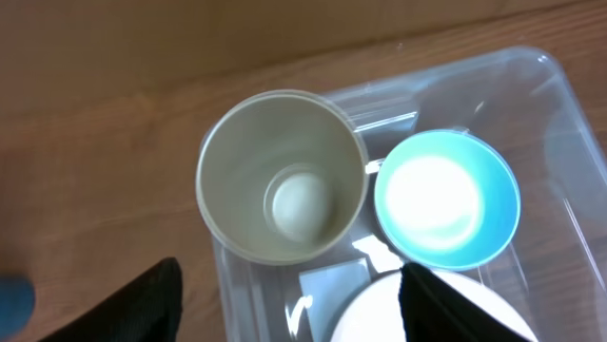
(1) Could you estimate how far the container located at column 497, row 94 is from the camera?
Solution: about 0.284 meters
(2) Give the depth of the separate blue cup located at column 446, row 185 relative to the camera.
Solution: about 0.336 meters
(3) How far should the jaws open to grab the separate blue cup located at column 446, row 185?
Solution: about 0.120 meters
